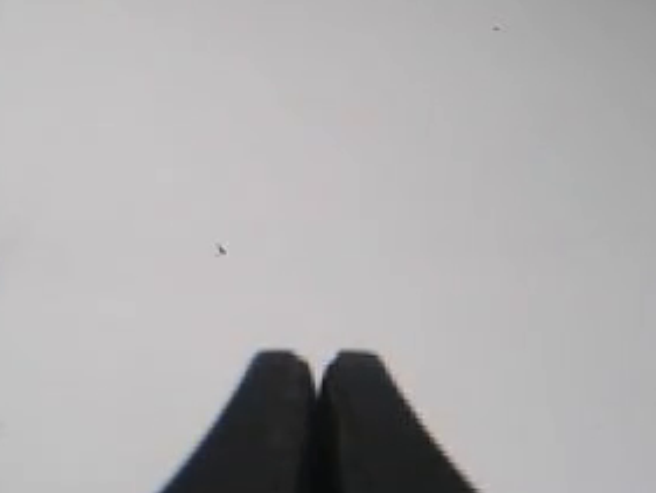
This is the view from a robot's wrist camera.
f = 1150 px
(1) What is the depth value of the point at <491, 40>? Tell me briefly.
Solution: Around 54.0 centimeters.
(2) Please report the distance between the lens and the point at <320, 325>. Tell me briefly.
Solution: About 37.9 centimeters.
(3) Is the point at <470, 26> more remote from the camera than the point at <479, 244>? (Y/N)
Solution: Y
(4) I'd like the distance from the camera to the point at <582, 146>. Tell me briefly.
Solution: The depth is 46.6 centimeters.
